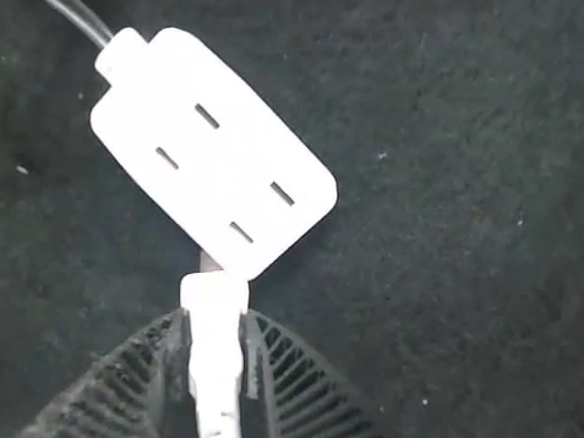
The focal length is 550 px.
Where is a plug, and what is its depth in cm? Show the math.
Location: (178, 119)
Endpoints: (108, 46), (296, 242)
Size in pixels = √((296 - 108)² + (242 - 46)²) = 272 px
Actual size ≈ 5.5 cm
Depth = focal length · actual size / size in pixels = 550 · 5.5 / 272 = 11.1 cm
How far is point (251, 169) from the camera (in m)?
0.11
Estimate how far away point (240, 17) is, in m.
0.12
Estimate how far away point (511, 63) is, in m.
0.12
